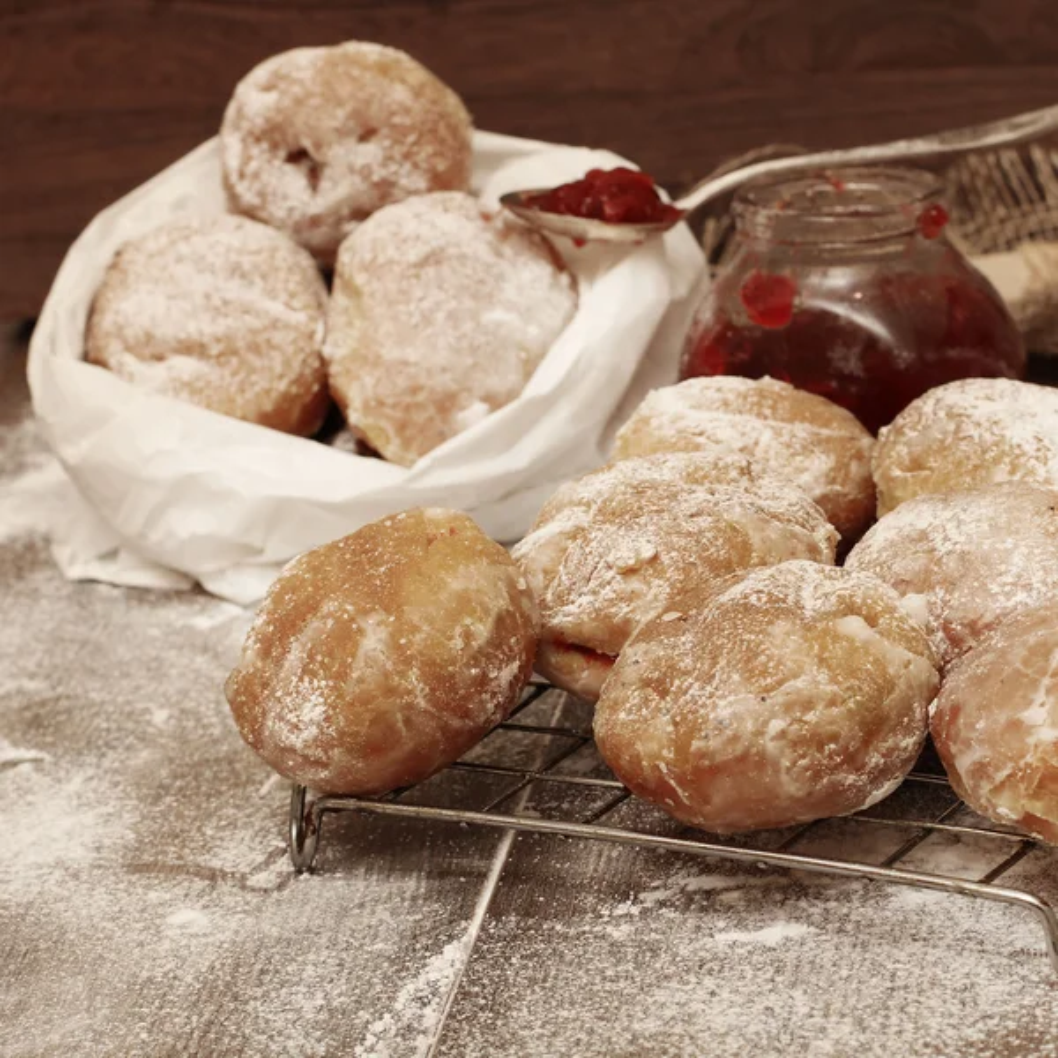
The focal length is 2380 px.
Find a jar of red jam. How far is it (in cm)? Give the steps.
Location: (850, 295)
Opposite edges: (716, 277), (1013, 323)
Size in the image = √((1013 − 716)² + (323 − 277)²) = 301 px
Actual size ≈ 9.2 cm
Distance from the camera = focal length × actual size / size in the image = 2380 × 9.2 / 301 = 72.7 cm
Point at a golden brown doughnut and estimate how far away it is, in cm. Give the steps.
Location: (771, 702)
Opposite edges: (598, 745), (933, 660)
Size in the image = √((933 − 598)² + (745 − 660)²) = 346 px
Actual size ≈ 8.0 cm
Distance from the camera = focal length × actual size / size in the image = 2380 × 8.0 / 346 = 55.0 cm
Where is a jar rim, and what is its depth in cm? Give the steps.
Location: (836, 203)
Opposite edges: (732, 208), (940, 193)
Size in the image = √((940 − 732)² + (208 − 193)²) = 209 px
Actual size ≈ 6.6 cm
Distance from the camera = focal length × actual size / size in the image = 2380 × 6.6 / 209 = 75.2 cm
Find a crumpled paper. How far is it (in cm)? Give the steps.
Location: (304, 487)
Opposite edges: (66, 466), (685, 323)
Size in the image = √((685 − 66)² + (466 − 323)²) = 635 px
Actual size ≈ 20.0 cm
Distance from the camera = focal length × actual size / size in the image = 2380 × 20.0 / 635 = 75.0 cm
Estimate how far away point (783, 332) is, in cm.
72.9
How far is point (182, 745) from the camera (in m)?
0.662
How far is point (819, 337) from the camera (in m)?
0.724
